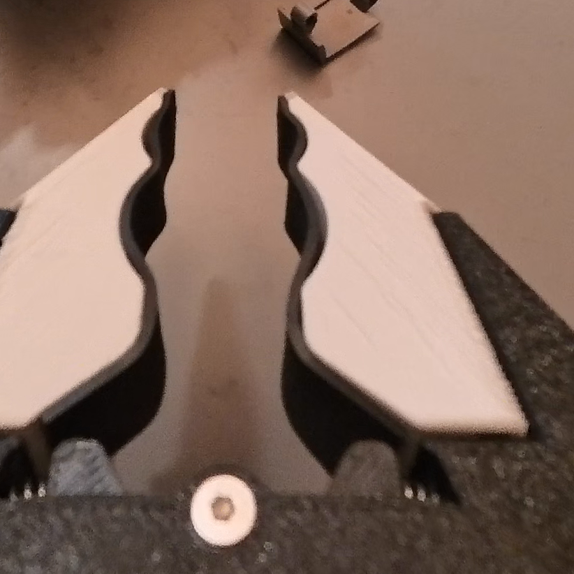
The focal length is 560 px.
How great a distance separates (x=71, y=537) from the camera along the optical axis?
5.5 cm

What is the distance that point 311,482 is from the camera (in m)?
0.17

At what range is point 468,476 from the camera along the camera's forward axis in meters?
0.07

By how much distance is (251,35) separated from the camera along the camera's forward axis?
0.21m

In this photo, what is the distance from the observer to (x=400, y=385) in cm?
7.4

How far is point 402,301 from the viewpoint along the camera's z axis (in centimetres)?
8.3

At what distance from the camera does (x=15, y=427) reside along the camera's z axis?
0.216 ft

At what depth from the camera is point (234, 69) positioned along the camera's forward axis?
20.0cm

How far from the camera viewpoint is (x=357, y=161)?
0.11m
